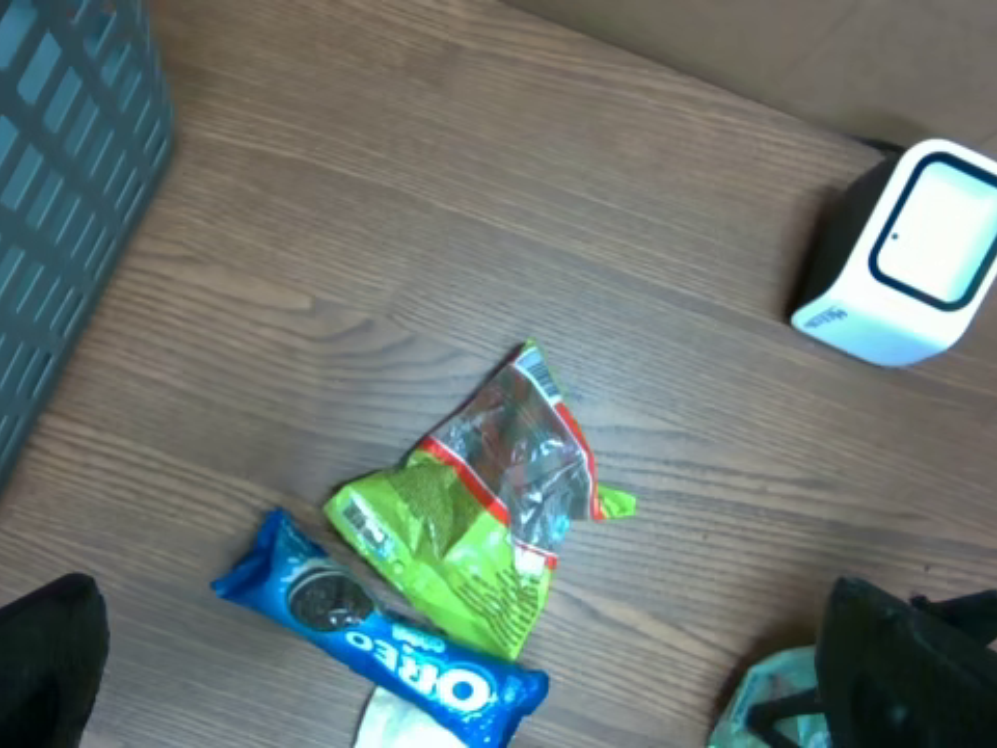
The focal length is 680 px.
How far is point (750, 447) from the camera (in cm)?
45.7
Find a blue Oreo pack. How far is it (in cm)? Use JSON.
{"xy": [470, 688], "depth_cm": 37.4}
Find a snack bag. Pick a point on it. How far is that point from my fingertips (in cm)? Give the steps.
Where the fingertips would meet: at (444, 615), depth ≈ 9.5 cm
Snack bag: at (455, 520), depth ≈ 39.0 cm
Forward = object depth - fingertip depth = 39.0 - 9.5 = 29.5 cm
Right of the fingertips ≈ 0.3 cm
Down from the fingertips ≈ 4.9 cm
Distance = √(forward² + right² + down²) = √(29.5² + 0.3² + 4.9²) = 29.9 cm
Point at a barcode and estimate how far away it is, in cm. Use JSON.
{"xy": [528, 362], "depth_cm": 41.5}
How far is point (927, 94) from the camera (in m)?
0.447
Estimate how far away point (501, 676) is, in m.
0.381
